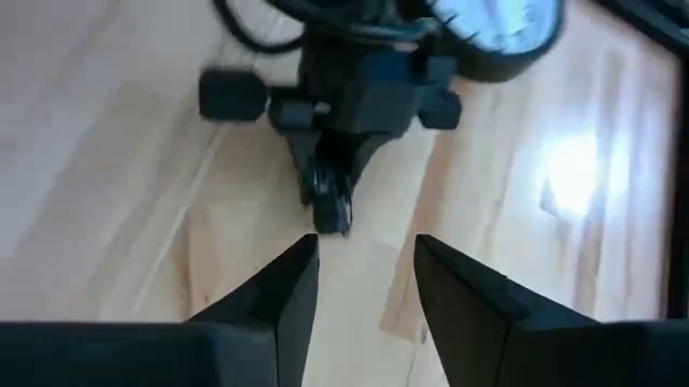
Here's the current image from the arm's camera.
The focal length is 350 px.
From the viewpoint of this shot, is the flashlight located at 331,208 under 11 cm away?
Nope.
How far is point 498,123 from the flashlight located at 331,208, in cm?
24.1
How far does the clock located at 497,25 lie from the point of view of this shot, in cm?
35.5
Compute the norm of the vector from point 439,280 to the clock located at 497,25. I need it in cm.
35.9
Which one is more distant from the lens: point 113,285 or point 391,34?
point 113,285
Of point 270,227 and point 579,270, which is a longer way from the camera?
point 579,270
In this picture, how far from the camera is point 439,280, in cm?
8.5
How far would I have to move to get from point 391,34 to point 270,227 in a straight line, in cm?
18.1
